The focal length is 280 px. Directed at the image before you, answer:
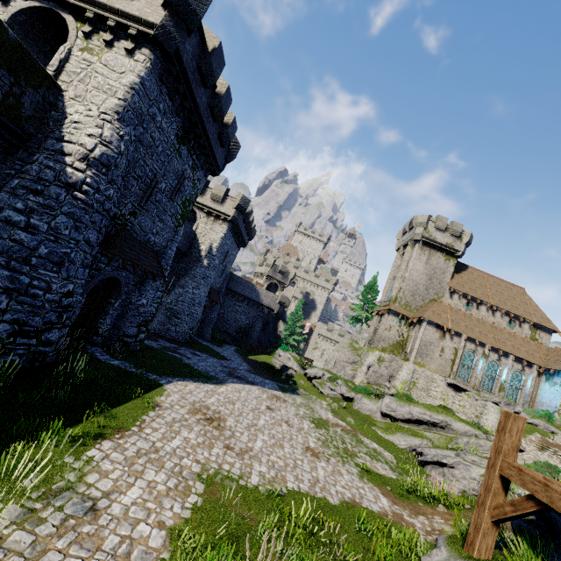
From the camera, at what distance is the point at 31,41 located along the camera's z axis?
42.3 feet

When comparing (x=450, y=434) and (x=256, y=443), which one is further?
(x=450, y=434)

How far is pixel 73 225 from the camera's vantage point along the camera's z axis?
1054cm

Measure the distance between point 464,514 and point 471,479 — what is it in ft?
18.9

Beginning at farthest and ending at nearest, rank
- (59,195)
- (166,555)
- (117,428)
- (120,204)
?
(120,204)
(59,195)
(117,428)
(166,555)

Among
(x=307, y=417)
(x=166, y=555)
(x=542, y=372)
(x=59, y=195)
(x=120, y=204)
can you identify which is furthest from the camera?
(x=542, y=372)

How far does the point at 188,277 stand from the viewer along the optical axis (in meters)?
30.0

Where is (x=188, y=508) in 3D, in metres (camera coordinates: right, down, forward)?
(-2.14, 5.34, 6.55)

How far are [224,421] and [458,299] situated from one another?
121 feet

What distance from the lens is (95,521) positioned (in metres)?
5.39

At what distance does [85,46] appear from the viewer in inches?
463

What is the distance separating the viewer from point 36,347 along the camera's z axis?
1047 cm

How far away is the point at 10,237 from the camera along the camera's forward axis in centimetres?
952

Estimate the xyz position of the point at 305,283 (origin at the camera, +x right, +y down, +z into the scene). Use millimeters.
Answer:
(6618, 813, 74312)

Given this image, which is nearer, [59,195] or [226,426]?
[59,195]

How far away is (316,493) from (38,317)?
11715 millimetres

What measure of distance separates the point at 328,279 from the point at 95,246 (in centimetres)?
6503

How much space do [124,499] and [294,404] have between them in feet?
52.9

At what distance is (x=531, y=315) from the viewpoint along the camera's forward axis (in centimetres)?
3797

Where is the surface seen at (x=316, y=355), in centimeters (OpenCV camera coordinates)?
(849, 1748, 6544)

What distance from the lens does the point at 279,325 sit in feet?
168

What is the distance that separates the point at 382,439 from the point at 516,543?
56.3 ft

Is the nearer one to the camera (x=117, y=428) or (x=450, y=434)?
(x=117, y=428)
